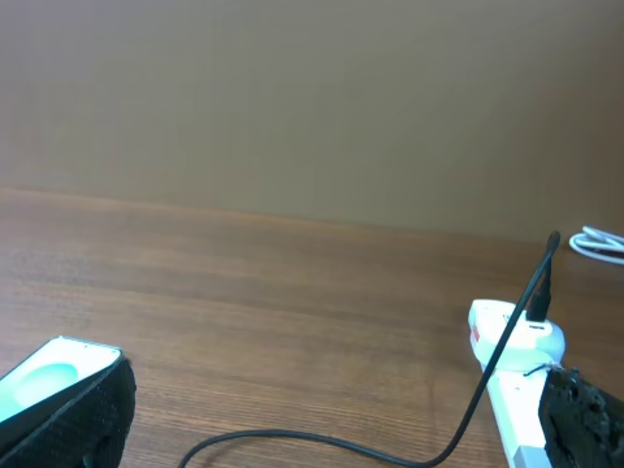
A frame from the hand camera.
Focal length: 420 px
### So how far away from us is the socket located at (519, 345) in this picture (mm)? Reply in plain English.
About 318 mm.

### What's the range from the camera to the point at (482, 432) (mm)? Reply in plain English.
About 307 mm from the camera.

### How far would I have to move to get from the socket located at (519, 345) to the point at (282, 390) in a straight line (mm)? Reply in plain English.
Looks like 190 mm.

### How far into the scene is the point at (592, 281), counting from the camera (mm)? Reply in plain English.
The point at (592, 281) sits about 516 mm away.

### Find the distance between the point at (209, 147) and the camera. Give it in mm. Reply in plain English.
Around 623 mm.

